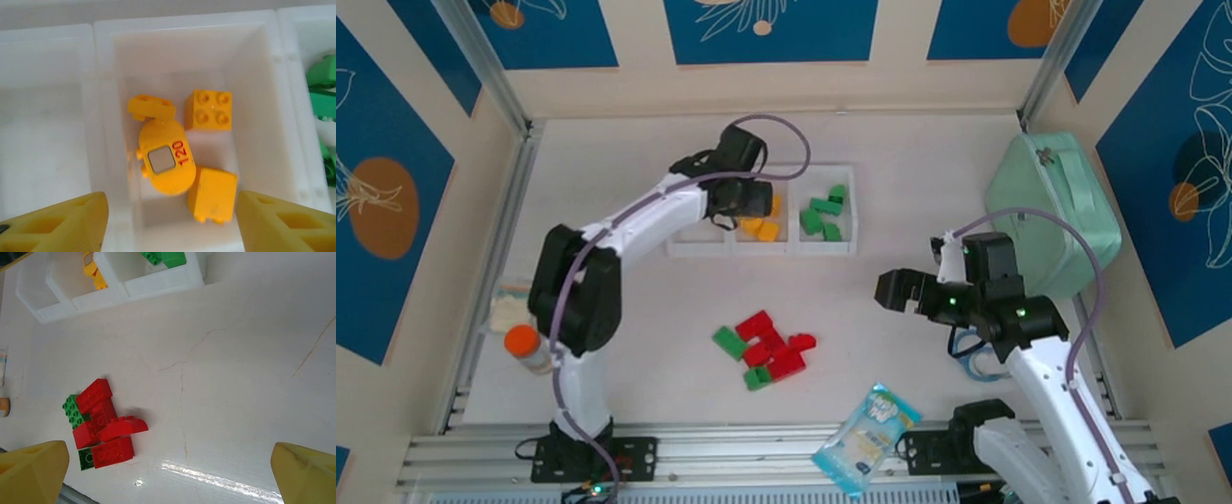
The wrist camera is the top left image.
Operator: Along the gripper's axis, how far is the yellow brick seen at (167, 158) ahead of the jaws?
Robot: 6.9 centimetres
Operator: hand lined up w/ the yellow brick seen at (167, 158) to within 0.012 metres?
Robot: nope
